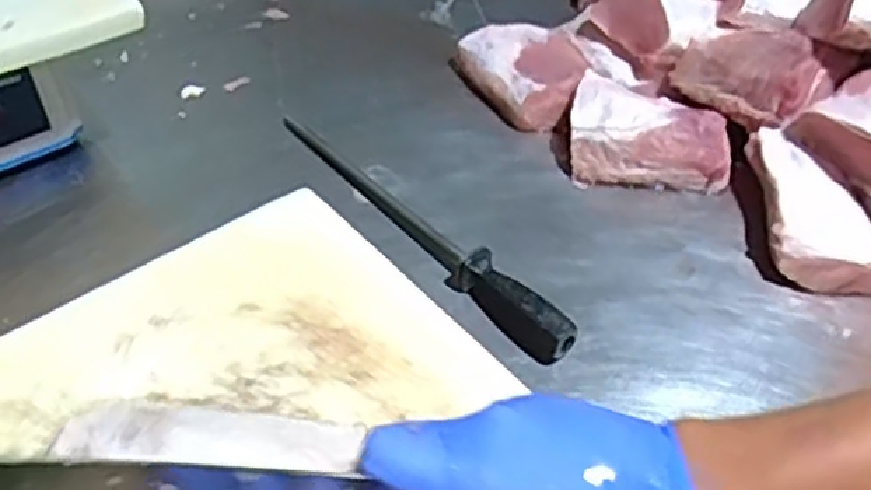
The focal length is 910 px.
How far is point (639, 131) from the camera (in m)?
0.912
